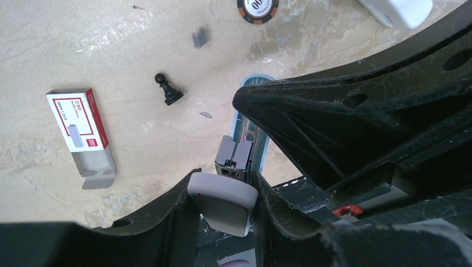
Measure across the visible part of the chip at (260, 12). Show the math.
Real span ~ 3.5 cm
Endpoints: (239, 12), (275, 12)
Span in the image = 275 - 239 = 36 px
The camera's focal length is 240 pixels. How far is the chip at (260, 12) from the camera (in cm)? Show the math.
Distance from the camera = focal length * real span / span in the image = 240 * 3.5 / 36 = 23.3 cm
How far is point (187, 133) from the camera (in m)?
0.286
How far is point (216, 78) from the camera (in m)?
0.258
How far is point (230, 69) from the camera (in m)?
0.255
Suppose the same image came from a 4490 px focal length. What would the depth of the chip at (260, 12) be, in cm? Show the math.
Distance from the camera = focal length * real span / span in the image = 4490 * 3.5 / 36 = 436.5 cm
